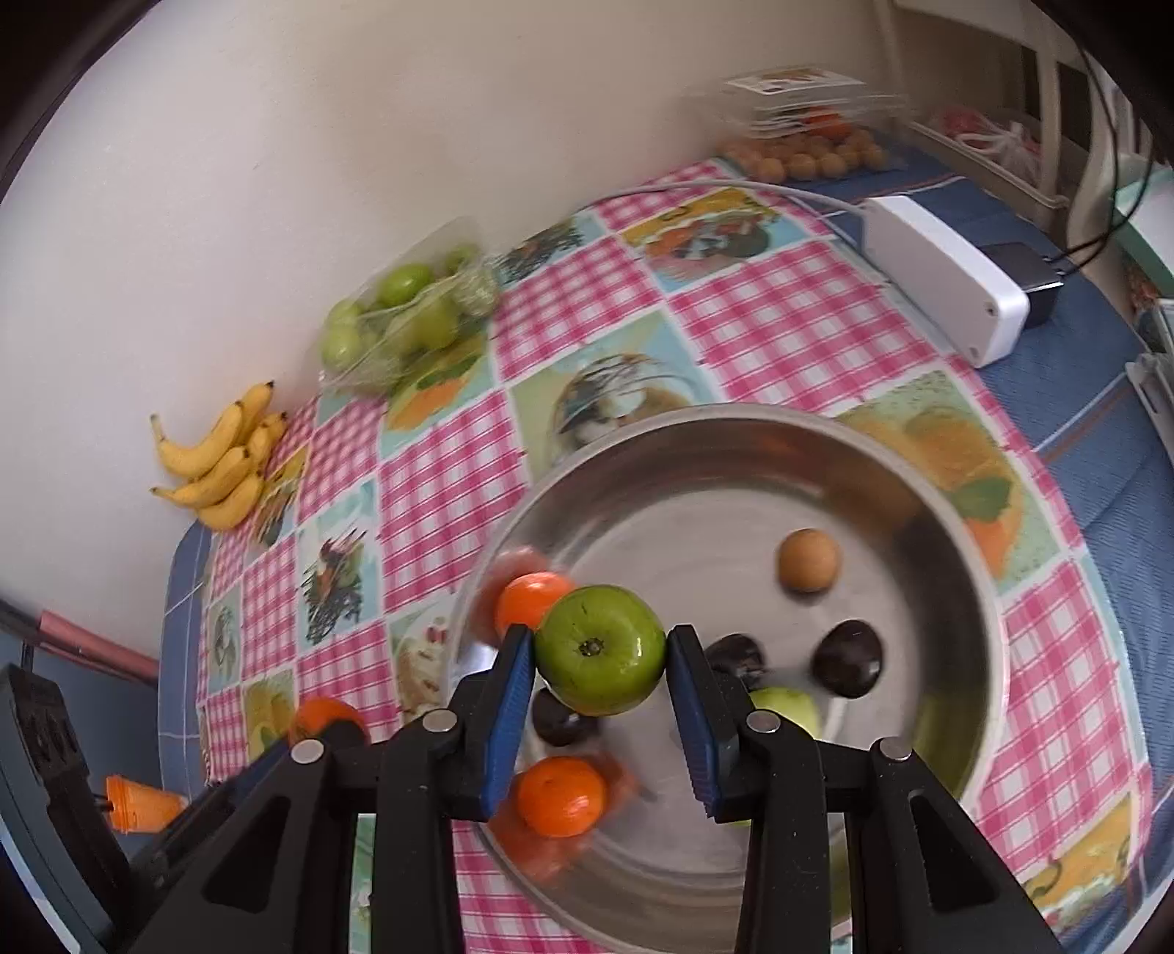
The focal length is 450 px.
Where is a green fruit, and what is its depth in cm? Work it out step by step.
Location: (596, 643)
Edge pixels: (563, 596), (638, 702)
Span in the image = √((638 - 563)² + (702 - 596)²) = 130 px
Physical span ≈ 3.4 cm
Depth = focal length × physical span / span in the image = 450 × 3.4 / 130 = 11.8 cm
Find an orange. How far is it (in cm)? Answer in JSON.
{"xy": [560, 800], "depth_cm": 15.6}
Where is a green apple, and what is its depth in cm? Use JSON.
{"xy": [792, 704], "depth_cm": 13.6}
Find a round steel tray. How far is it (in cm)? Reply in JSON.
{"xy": [679, 508], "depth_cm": 21.2}
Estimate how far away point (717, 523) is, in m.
0.203
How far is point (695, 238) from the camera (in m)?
0.286
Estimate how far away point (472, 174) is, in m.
0.324
